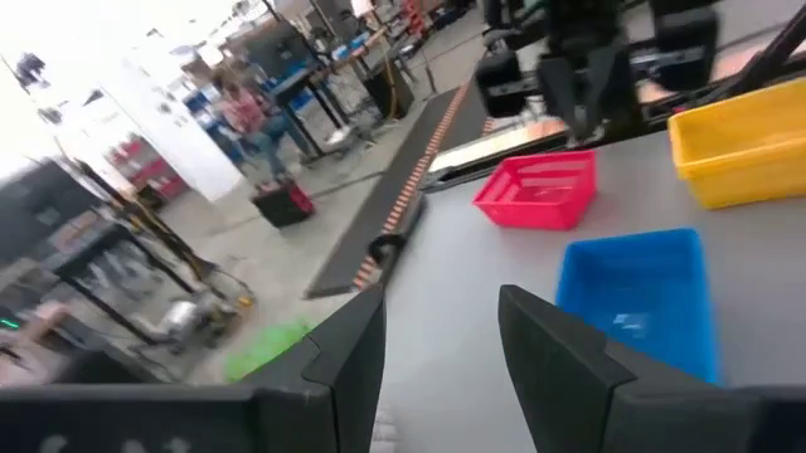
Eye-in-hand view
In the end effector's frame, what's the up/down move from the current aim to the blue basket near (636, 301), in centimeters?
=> down 14.7
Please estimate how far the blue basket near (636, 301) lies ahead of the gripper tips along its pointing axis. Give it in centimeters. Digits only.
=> 25.7
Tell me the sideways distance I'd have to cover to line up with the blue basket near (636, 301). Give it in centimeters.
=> right 21.6
